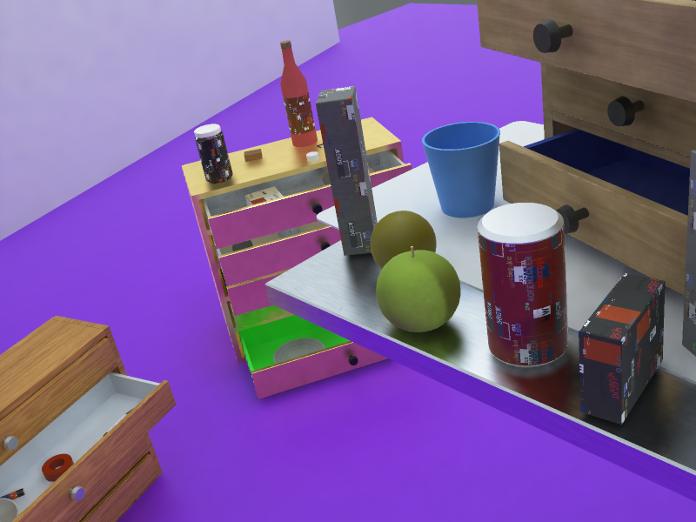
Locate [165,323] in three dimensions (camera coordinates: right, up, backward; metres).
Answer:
(-0.618, -0.211, -2.672)

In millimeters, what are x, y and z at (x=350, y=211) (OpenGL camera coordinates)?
(2, 52, -838)

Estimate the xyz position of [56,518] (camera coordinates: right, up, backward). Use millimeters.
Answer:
(-560, -496, -1516)

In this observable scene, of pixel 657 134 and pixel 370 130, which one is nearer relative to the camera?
pixel 657 134

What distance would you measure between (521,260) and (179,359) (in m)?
2.001

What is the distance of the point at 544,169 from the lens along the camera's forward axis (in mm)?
789

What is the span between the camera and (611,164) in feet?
2.998

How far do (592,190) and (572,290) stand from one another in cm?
9.4

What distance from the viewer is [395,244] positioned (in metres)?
0.763

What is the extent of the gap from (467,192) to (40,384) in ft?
3.753

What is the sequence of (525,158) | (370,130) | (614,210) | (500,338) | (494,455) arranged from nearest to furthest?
1. (500,338)
2. (614,210)
3. (525,158)
4. (494,455)
5. (370,130)

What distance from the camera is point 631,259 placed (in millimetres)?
711

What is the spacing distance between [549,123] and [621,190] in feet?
0.673

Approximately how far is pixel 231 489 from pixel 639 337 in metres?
1.524

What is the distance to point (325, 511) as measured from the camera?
5.912ft

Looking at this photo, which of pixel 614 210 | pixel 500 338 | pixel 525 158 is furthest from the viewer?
pixel 525 158

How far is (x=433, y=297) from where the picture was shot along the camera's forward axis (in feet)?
2.216

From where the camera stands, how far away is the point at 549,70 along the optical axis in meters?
0.836

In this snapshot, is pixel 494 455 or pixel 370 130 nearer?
pixel 494 455

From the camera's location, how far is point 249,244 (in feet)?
7.233

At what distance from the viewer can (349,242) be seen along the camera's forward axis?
0.856 m

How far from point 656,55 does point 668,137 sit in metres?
0.145
